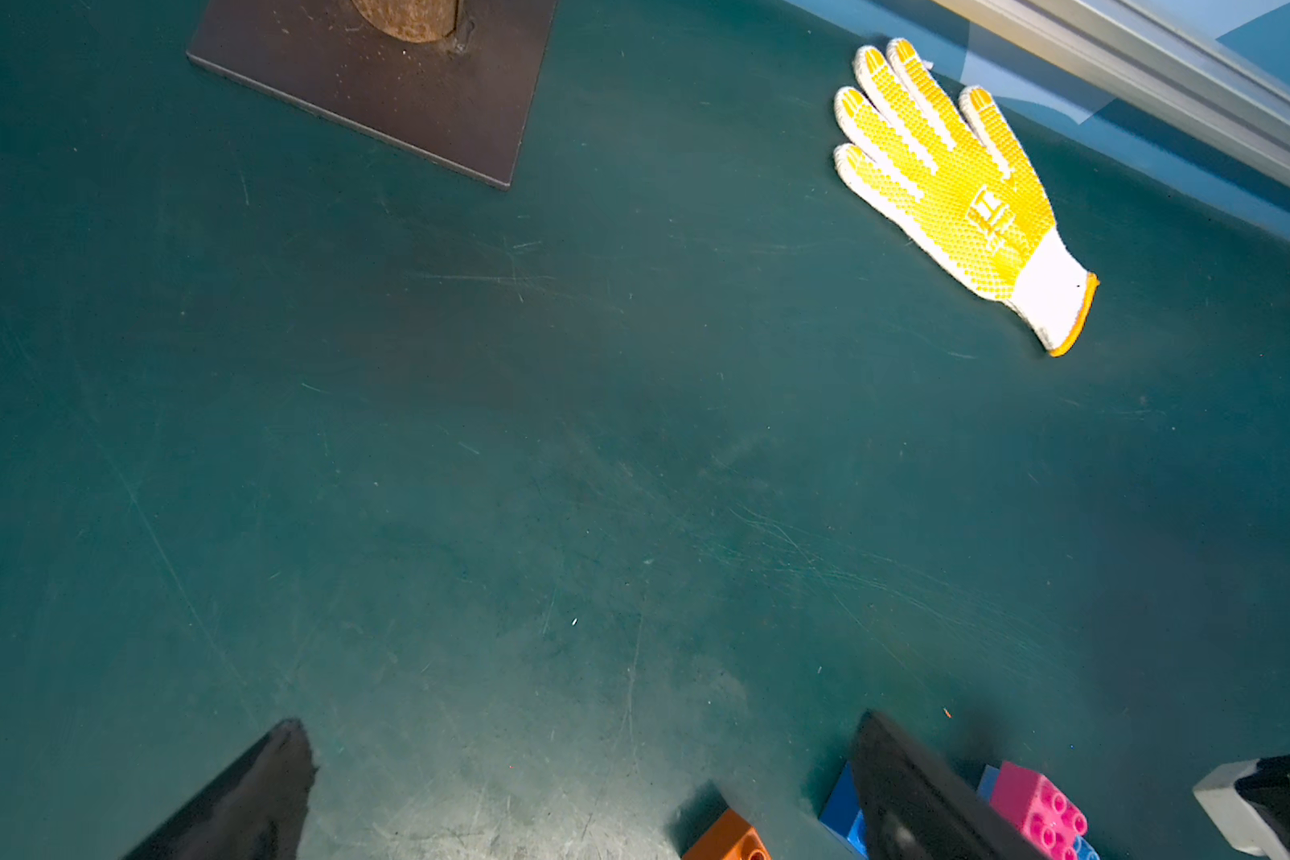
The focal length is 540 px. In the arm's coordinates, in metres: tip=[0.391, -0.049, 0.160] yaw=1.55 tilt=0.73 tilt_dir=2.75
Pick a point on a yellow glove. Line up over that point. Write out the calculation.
Yellow glove: at (941, 174)
Spot straight below the gripper: (476, 599)
Gap right in the picture ≈ 0.290 m
Gap up in the picture ≈ 0.238 m
Picture right, in the arm's axes = (cos(yaw), sin(yaw)) = (cos(1.55), sin(1.55)) = (0.021, 1.000)
Picture up, in the arm's axes = (-sin(yaw), cos(yaw)) = (-1.000, 0.021)
Move = gap right × picture right + gap up × picture up = 0.290 × (0.021, 1.000) + 0.238 × (-1.000, 0.021) = (-0.232, 0.295) m
New position = tip + move = (0.391, -0.049) + (-0.232, 0.295) = (0.159, 0.246) m
Length of the move = √((-0.232)² + 0.295²) = 0.375 m
Already lined up (within 0.02 m)? 0.375 ≥ 0.02, so no
